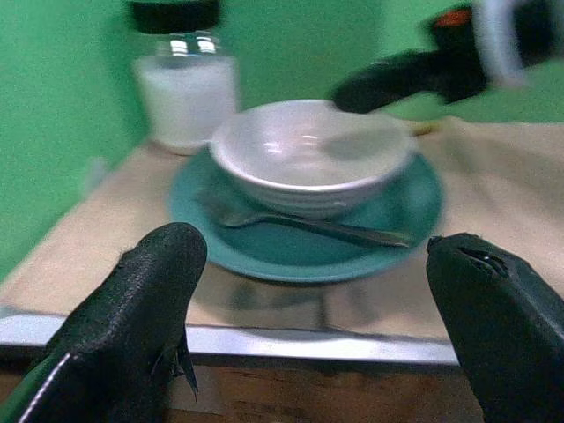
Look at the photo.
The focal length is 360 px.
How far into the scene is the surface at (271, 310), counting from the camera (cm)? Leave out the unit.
24.2
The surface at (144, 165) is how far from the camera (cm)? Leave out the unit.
39.4
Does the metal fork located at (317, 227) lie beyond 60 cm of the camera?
no
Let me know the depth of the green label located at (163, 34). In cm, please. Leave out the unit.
no green label in this image
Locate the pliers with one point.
not visible
